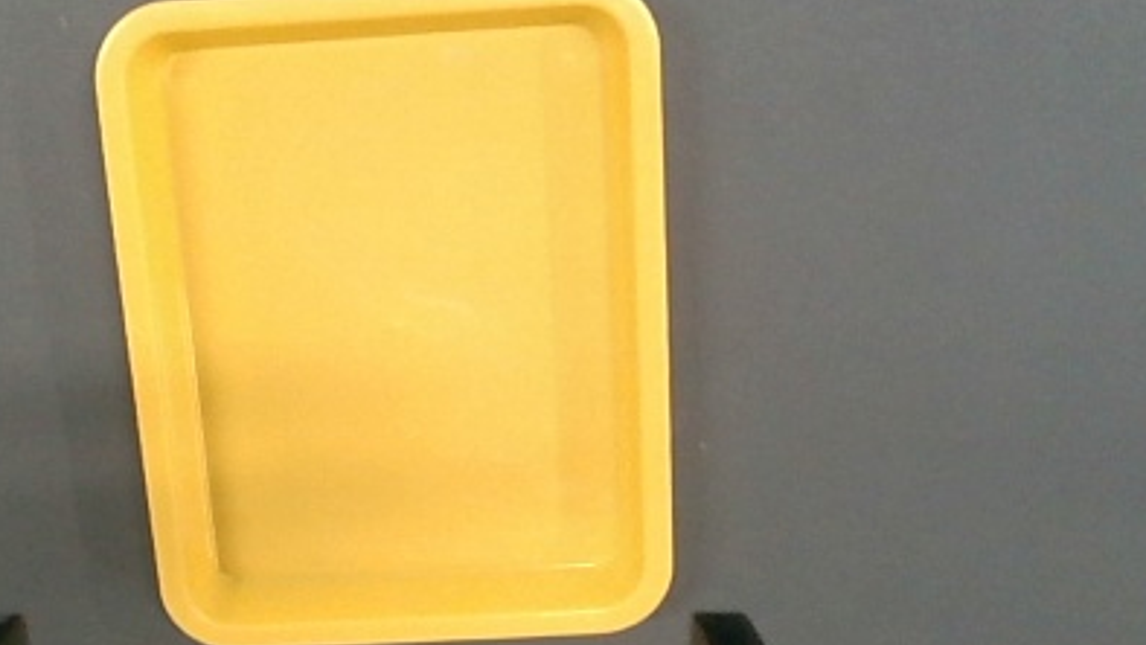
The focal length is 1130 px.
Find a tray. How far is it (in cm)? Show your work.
Location: (388, 193)
Opposite edges: (125, 330), (665, 298)
Span in pixels = √((665 - 125)² + (330 - 298)²) = 541 px
Physical span ≈ 26.6 cm
Depth = focal length · physical span / span in pixels = 1130 · 26.6 / 541 = 55.6 cm
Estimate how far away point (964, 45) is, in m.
0.541
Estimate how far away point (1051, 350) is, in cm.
56.9
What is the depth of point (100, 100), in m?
0.534
